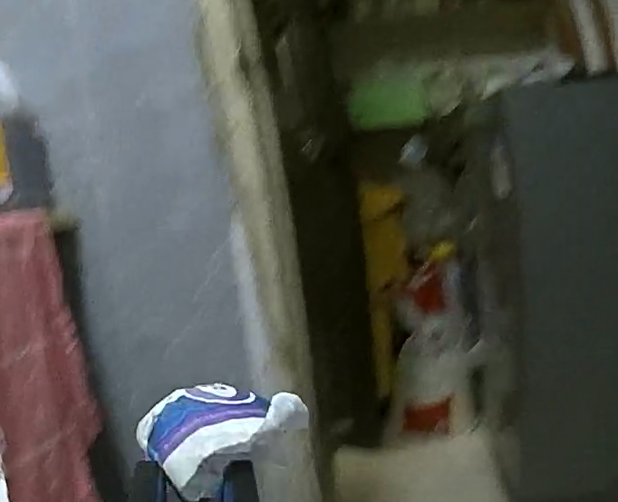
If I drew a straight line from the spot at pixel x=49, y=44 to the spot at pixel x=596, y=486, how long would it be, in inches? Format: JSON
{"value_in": 47.3}

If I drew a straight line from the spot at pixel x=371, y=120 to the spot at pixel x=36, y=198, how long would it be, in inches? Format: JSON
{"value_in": 47.5}

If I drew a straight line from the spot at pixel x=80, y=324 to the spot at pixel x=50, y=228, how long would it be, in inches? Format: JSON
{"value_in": 5.6}

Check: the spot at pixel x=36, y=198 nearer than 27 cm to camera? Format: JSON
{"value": false}

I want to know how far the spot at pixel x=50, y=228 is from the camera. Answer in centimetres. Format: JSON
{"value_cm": 62.2}

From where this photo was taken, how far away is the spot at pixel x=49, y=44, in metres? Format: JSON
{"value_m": 0.643}

